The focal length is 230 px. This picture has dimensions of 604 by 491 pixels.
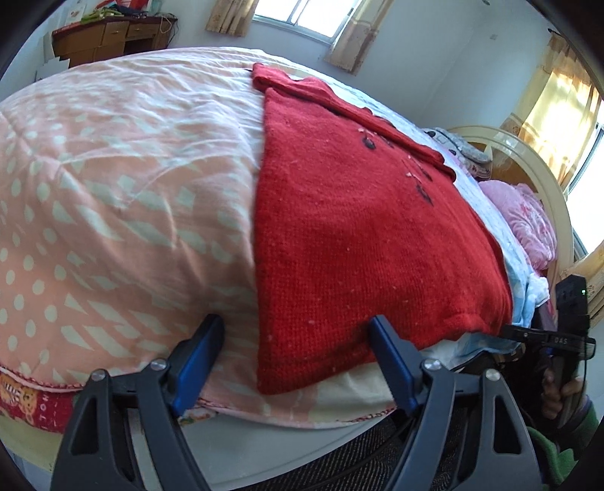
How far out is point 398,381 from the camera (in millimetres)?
73

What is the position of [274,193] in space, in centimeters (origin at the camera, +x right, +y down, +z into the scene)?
(-1.1, -3.4, 11.9)

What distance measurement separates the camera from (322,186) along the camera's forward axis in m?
0.14

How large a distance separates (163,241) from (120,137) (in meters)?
0.08

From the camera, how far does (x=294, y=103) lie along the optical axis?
21.6 cm

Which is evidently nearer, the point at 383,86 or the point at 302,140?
the point at 302,140

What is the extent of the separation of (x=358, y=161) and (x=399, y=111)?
2.57 meters

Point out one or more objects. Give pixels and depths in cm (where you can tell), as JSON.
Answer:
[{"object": "pink patterned quilt", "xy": [113, 189], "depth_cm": 8.3}, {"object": "cream headboard", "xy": [559, 212]}, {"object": "pink pillow", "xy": [529, 223]}, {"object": "wooden desk", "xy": [110, 38]}, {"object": "red knitted sweater", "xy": [359, 227], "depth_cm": 12.9}]

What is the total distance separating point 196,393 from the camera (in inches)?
2.78

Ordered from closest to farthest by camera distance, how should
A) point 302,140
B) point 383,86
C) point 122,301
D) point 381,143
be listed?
point 122,301 → point 302,140 → point 381,143 → point 383,86

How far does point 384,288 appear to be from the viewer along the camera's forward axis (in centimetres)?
11.8

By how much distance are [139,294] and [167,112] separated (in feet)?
0.43

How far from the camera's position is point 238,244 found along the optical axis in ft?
0.32

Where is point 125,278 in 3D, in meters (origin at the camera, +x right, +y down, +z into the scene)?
(-0.074, 0.009, 0.081)

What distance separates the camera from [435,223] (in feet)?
0.57

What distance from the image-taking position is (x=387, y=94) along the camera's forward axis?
1831 millimetres

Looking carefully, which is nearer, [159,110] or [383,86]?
[159,110]
